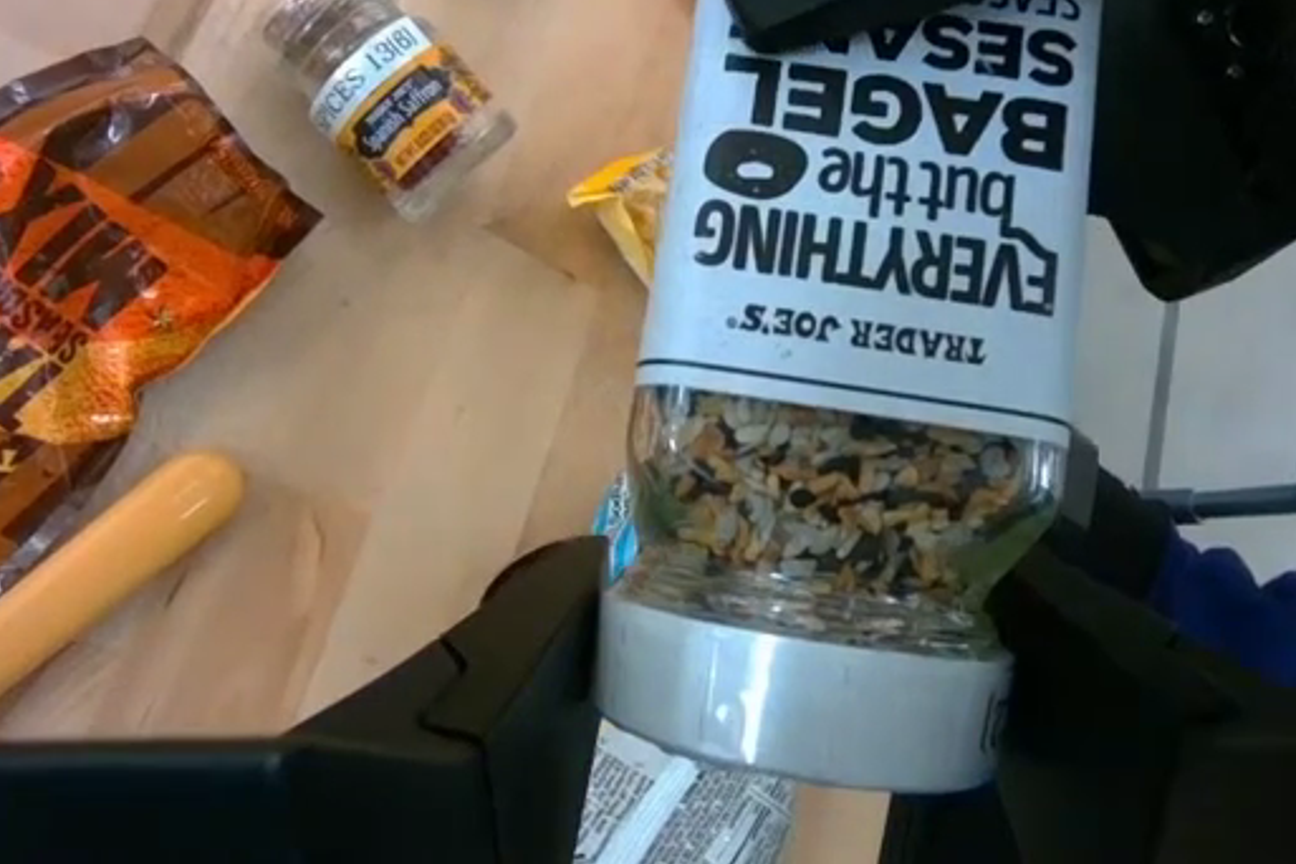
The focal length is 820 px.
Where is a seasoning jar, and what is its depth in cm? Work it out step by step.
Location: (405, 109)
Endpoints: (323, 135), (434, 31)
Size in the image = √((434 − 323)² + (135 − 31)²) = 152 px
Physical size ≈ 3.9 cm
Distance from the camera = focal length × physical size / size in the image = 820 × 3.9 / 152 = 21.0 cm
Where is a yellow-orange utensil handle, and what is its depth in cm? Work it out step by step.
Location: (152, 526)
Endpoints: (36, 572), (83, 631)
Size in the image = √((83 − 36)² + (631 − 572)²) = 75 px
Physical size ≈ 1.7 cm
Distance from the camera = focal length × physical size / size in the image = 820 × 1.7 / 75 = 18.6 cm
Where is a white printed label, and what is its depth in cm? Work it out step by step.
Location: (872, 251)
Endpoints: (675, 168), (1085, 203)
Size in the image = √((1085 − 675)² + (203 − 168)²) = 411 px
Physical size ≈ 3.9 cm
Distance from the camera = focal length × physical size / size in the image = 820 × 3.9 / 411 = 7.8 cm
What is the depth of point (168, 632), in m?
0.198
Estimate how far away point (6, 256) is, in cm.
17.0
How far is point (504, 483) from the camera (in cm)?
25.0
